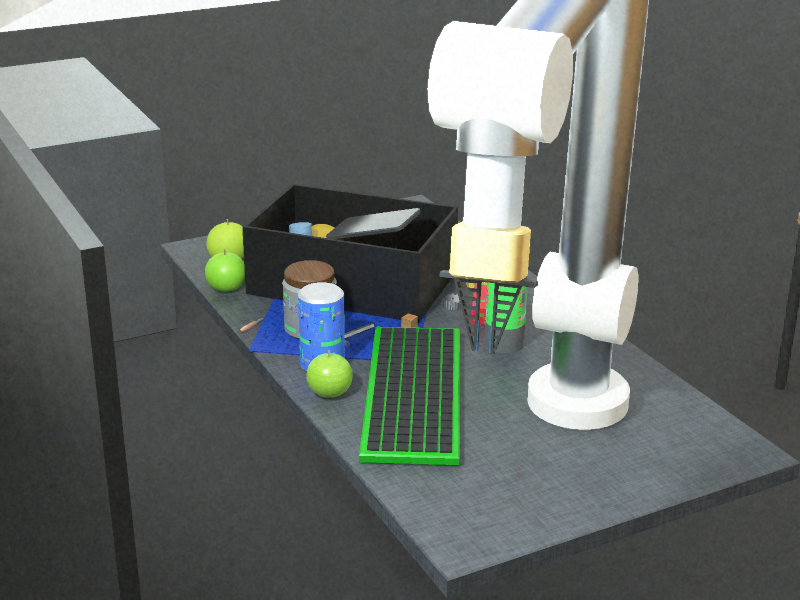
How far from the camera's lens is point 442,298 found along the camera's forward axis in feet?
6.859

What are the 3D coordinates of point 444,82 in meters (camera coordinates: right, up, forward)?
(0.044, 0.213, 1.267)

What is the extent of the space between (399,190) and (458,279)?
9.820 ft

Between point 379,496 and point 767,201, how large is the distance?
295.5 cm

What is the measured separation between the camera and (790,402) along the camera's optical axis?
3110mm

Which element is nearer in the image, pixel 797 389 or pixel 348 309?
pixel 348 309

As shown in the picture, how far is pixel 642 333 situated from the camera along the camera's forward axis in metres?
3.421

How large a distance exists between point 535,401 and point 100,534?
70.0 centimetres

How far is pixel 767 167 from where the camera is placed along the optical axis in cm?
453.0

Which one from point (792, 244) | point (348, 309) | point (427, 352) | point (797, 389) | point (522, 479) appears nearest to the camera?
point (522, 479)

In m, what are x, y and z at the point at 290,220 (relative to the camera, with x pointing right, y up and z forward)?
(-0.190, 0.138, 2.246)

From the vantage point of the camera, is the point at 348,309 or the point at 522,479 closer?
the point at 522,479

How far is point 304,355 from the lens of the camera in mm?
1885

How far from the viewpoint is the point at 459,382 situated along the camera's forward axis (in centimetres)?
185.0

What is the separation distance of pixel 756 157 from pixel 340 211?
2.781 meters

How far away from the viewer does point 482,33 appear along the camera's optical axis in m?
1.270

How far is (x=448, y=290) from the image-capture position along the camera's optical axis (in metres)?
2.148
